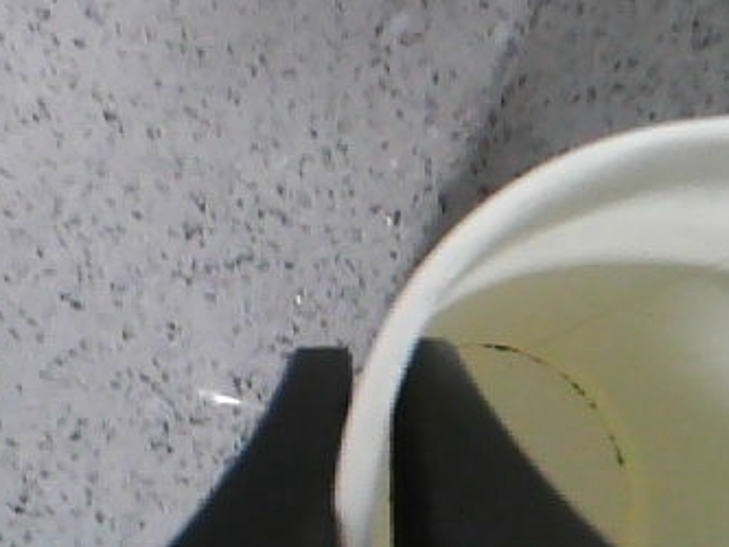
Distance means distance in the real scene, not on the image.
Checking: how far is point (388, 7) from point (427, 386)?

133 mm

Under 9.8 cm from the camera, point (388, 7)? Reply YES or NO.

NO

